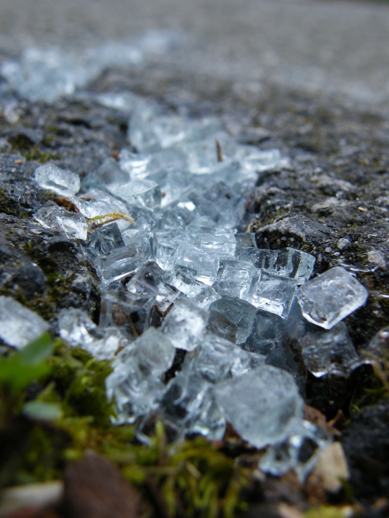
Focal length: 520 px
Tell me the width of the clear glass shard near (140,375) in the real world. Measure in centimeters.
I'd put it at 0.6cm.
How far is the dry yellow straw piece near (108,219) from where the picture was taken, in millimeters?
The dry yellow straw piece near (108,219) sits about 71mm away.
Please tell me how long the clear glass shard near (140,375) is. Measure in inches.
About 0.4in, I think.
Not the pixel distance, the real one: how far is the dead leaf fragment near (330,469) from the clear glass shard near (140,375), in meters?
Roughly 0.020m.
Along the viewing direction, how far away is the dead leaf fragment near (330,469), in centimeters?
Roughly 4.7cm.
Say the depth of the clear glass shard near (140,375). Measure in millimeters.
About 53mm from the camera.
